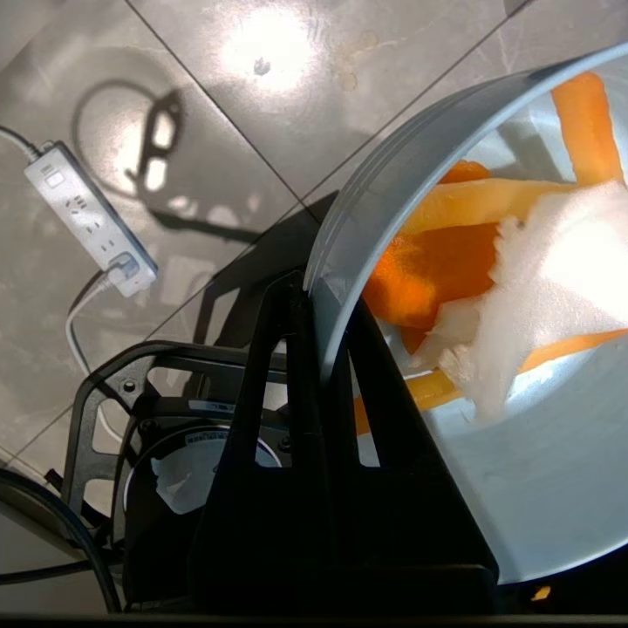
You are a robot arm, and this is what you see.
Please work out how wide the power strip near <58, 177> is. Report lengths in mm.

61 mm, roughly.

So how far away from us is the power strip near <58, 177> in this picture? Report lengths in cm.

Looks like 71.1 cm.

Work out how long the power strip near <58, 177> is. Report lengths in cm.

Probably 21.0 cm.

